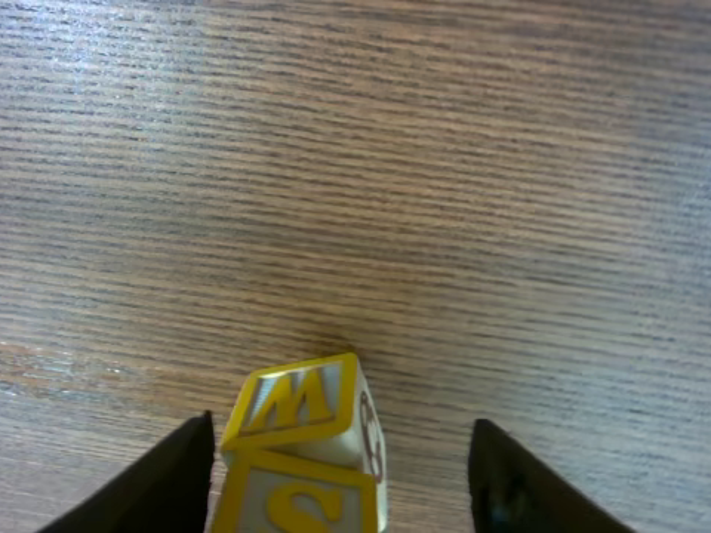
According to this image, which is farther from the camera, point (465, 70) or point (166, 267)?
point (166, 267)

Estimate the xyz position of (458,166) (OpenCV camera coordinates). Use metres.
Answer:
(0.022, -0.022, 0.104)

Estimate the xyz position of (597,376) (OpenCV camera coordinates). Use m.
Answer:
(0.061, 0.028, 0.123)

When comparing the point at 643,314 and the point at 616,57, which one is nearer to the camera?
the point at 616,57

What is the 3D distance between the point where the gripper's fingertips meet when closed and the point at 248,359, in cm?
4.2

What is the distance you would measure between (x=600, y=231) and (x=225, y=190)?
0.085 meters

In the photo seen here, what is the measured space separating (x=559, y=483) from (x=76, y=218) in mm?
115

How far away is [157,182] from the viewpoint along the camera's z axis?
11.0 centimetres

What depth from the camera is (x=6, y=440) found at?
14.4 cm

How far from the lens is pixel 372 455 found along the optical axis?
0.361ft

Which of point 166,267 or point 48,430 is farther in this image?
point 48,430

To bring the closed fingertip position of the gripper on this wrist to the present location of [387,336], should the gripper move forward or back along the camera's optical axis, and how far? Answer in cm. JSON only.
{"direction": "forward", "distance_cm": 2.7}

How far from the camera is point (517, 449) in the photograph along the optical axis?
78 mm

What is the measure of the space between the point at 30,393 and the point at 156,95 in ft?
0.317

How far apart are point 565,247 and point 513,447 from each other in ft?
0.168

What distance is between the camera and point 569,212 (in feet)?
0.351

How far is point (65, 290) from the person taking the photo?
0.122 m

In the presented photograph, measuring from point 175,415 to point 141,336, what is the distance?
2.6cm

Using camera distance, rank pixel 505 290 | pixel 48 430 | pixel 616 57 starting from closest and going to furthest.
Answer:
pixel 616 57, pixel 505 290, pixel 48 430

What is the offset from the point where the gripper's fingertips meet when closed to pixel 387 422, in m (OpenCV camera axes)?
(0.012, 0.008, 0.038)

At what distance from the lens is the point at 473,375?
125 mm

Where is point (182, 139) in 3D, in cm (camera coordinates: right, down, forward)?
(-3.8, -2.8, 10.5)

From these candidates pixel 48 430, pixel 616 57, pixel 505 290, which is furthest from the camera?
pixel 48 430

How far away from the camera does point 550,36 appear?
0.308 ft

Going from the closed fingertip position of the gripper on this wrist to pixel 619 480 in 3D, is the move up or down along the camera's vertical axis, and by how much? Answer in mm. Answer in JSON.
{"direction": "down", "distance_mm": 25}

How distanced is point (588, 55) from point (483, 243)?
0.043m

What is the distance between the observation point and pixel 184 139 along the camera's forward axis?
0.346ft
